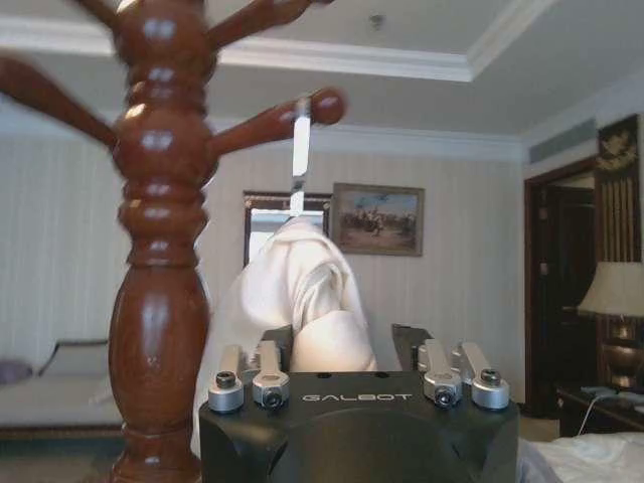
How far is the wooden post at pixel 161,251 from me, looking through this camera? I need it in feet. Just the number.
1.0
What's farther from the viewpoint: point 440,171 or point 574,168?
point 440,171
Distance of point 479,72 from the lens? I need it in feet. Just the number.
8.0
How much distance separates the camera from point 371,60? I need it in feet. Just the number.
8.0
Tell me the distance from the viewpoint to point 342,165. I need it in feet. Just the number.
11.1
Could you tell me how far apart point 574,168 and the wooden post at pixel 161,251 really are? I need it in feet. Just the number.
11.0
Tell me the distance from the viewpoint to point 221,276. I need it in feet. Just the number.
10.5
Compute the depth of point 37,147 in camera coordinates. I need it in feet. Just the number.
10.0
